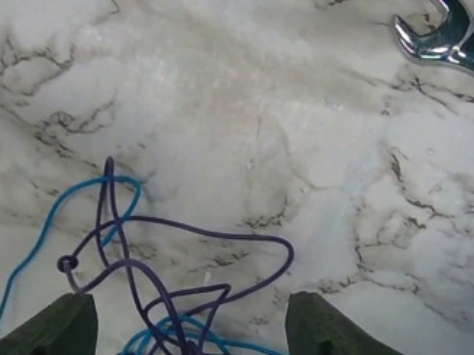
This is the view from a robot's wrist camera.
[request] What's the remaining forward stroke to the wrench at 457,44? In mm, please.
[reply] About 94 millimeters, forward only.
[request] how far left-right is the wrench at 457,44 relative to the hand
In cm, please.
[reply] About 9.1 centimeters right.
